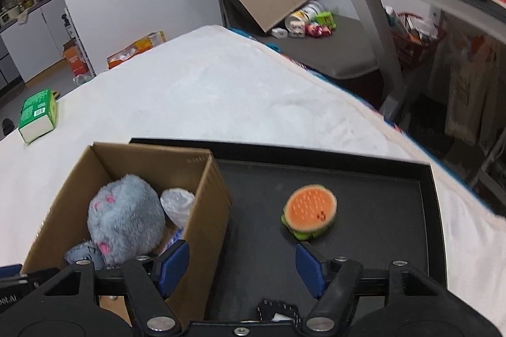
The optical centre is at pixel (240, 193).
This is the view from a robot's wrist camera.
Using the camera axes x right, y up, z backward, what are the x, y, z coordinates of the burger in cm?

7.0, -3.3, -26.8

